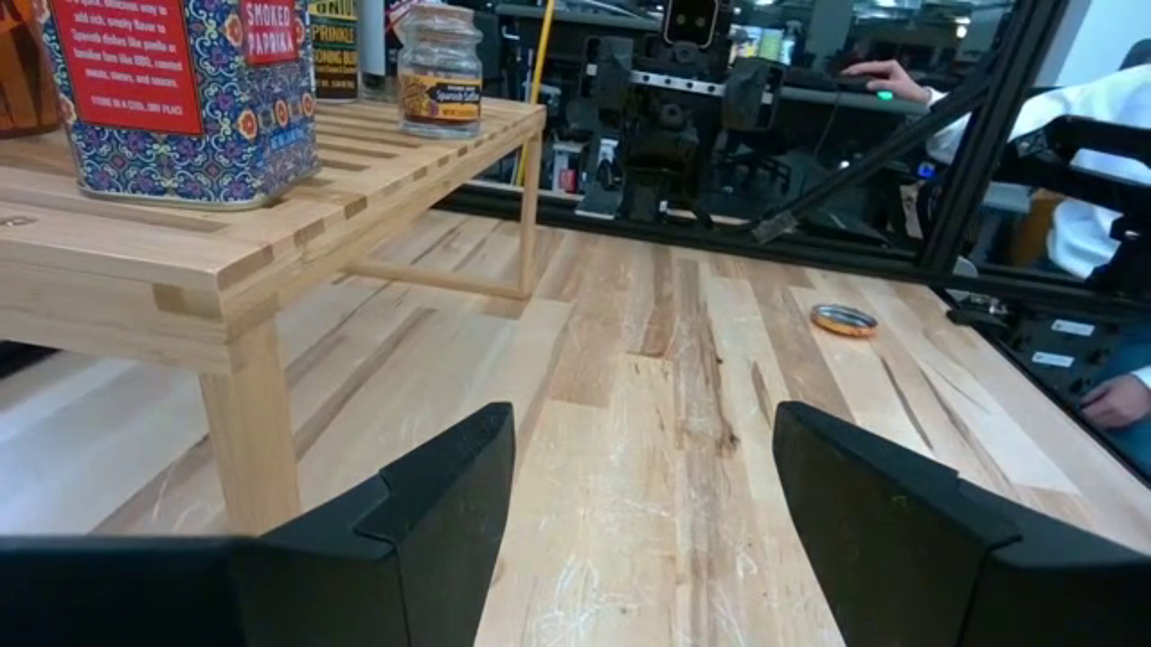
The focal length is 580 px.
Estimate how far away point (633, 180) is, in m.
0.710
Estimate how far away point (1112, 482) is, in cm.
38.6
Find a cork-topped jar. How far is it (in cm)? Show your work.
Position in the image: (441, 70)
Opposite edges: (400, 70), (481, 70)
Size in pixels = 481 - 400 = 81 px
Real size ≈ 3.9 cm
Distance = focal length × real size / size in pixels = 580 × 3.9 / 81 = 27.9 cm
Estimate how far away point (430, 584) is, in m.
0.064
